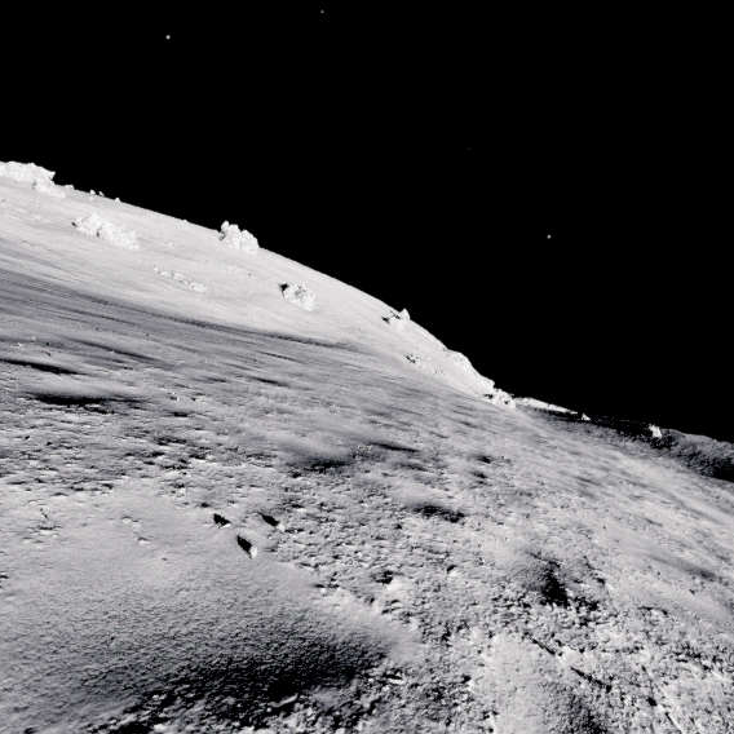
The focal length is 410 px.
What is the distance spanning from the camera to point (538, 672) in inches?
76.4

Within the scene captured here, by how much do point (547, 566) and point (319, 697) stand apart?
2.58m

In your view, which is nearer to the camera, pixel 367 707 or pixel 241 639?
pixel 367 707

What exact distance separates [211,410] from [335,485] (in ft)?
6.22

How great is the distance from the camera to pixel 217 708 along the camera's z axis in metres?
1.27

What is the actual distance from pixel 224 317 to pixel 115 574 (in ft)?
140

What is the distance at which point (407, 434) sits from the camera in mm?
6750

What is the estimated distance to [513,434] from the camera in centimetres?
1263

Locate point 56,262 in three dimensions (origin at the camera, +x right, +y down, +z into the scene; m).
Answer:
(-25.76, -8.52, 35.68)

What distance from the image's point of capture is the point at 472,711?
1567 millimetres

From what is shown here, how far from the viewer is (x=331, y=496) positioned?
3.21 meters

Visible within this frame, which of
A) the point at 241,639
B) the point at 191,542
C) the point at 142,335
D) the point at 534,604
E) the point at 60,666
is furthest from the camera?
the point at 142,335

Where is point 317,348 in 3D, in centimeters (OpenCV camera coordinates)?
(-308, -110, 2604)

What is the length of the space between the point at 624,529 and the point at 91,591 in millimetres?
6492

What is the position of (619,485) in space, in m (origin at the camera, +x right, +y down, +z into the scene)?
(6.78, 3.19, 10.73)

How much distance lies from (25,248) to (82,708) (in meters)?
45.7

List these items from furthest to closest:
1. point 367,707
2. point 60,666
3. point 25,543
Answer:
point 25,543 > point 367,707 > point 60,666

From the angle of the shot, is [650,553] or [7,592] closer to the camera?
[7,592]

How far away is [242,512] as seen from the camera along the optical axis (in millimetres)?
2543

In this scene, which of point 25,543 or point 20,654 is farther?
point 25,543

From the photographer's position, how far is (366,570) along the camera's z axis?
2314mm

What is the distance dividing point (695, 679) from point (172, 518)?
10.8 ft

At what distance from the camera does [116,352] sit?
6078 mm
